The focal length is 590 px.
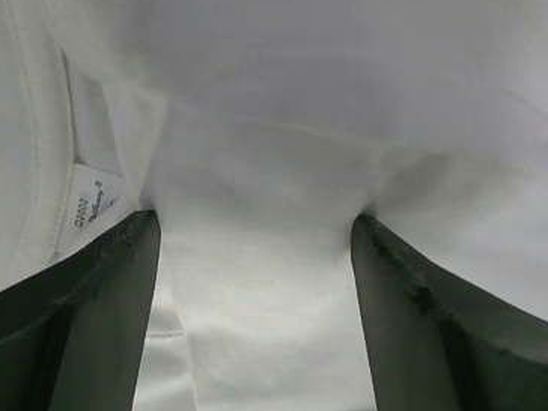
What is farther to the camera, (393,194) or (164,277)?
(164,277)

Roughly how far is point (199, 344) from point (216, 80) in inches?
3.58

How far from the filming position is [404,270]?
0.107 metres

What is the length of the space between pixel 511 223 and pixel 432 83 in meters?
0.040

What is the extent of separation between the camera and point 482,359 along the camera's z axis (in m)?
0.067

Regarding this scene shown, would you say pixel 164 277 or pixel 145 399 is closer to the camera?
pixel 164 277

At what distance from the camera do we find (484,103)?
0.402ft

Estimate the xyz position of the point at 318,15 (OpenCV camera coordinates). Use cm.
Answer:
(0.9, -3.8, 11.6)

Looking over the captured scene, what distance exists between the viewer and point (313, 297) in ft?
0.542

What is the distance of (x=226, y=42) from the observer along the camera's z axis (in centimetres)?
12.0

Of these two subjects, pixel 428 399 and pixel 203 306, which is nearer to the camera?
pixel 428 399

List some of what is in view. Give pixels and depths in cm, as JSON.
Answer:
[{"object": "neck label", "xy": [94, 175], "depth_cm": 15.3}, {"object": "collar", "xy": [3, 88], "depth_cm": 13.8}]

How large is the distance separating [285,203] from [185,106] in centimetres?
3.4

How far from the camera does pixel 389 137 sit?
0.128 meters

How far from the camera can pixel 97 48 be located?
12.5 centimetres

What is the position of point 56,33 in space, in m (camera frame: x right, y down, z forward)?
(-0.048, -0.038, 0.126)

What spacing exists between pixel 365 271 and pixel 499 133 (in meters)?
0.044

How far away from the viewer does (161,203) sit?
147mm
